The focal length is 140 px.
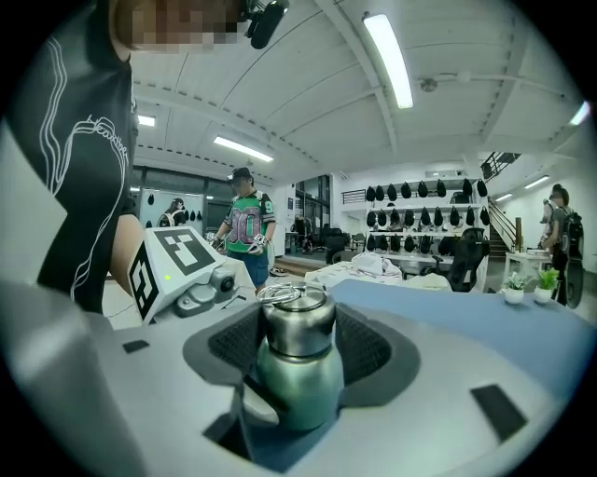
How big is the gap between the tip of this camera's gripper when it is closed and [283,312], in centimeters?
2.3

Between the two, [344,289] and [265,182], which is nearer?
[344,289]

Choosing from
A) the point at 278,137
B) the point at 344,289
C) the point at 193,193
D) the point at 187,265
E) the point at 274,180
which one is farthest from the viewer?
the point at 274,180

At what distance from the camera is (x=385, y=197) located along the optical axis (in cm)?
215.3

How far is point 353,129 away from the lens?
207.9 cm

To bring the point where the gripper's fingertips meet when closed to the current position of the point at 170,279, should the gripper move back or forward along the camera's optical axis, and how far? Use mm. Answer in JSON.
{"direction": "back", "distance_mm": 26}

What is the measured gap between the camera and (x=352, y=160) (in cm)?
297.2

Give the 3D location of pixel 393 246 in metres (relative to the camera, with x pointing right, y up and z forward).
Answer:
(1.499, -0.160, 1.956)

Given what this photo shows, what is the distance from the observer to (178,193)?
290.8cm

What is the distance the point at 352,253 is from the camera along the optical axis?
2.562m

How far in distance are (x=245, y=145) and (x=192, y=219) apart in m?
2.447

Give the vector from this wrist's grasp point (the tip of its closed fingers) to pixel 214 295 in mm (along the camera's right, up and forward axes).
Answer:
(-72, -4, 10)

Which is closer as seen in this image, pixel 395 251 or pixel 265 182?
pixel 395 251

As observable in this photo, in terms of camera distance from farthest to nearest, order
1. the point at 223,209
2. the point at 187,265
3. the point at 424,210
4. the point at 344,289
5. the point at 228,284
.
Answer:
the point at 223,209 > the point at 424,210 > the point at 344,289 > the point at 228,284 > the point at 187,265

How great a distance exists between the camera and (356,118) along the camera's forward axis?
1.788 m

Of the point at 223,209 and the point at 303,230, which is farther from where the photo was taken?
the point at 303,230

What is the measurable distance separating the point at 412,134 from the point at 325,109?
175.6 centimetres

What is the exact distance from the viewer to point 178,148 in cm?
225.4

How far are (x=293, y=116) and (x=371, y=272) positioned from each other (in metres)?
2.454

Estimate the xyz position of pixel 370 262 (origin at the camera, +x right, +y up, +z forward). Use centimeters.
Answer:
(59.7, -21.3, 106.1)

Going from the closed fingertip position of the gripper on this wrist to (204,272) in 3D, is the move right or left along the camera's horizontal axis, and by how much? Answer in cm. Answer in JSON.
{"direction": "left", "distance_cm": 7.9}

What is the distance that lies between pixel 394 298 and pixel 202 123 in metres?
3.172

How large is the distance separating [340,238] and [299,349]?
3019 mm

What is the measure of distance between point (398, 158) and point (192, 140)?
13.873 feet

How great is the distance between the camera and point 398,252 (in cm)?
195.1

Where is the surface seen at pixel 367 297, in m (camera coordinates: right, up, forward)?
(0.210, -0.184, 0.375)

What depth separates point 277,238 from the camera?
13.788 feet
